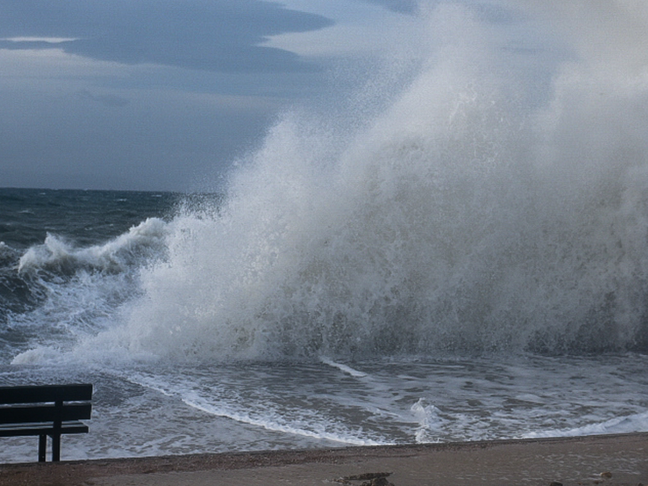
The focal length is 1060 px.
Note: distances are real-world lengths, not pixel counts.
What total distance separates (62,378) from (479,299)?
7.57 metres

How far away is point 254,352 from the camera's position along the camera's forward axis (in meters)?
16.0

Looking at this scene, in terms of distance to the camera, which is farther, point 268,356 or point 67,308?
point 67,308

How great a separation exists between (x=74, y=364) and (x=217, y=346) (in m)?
2.39

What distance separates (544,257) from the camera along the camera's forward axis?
18565 millimetres

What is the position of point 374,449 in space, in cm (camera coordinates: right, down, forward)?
(44, 182, 932)

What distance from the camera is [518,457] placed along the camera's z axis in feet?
29.0

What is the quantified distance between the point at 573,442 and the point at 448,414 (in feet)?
6.92

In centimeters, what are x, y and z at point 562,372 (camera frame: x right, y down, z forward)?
(332, 183, 1502)

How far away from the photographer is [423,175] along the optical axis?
60.9 feet

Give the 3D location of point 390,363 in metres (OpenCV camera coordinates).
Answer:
(0.95, 1.75, 15.40)

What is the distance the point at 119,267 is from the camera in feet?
77.3

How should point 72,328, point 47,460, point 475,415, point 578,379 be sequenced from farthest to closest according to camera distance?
point 72,328 > point 578,379 > point 475,415 > point 47,460

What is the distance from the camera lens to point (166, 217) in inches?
1341

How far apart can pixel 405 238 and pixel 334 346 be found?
2.48 meters

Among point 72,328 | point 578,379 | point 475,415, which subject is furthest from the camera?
point 72,328

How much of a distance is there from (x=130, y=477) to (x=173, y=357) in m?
7.67

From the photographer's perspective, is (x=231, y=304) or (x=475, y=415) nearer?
(x=475, y=415)

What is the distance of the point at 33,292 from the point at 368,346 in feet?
24.4

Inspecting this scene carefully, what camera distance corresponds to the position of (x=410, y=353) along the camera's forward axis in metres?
16.7

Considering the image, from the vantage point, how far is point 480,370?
588 inches

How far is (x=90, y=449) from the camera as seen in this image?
371 inches
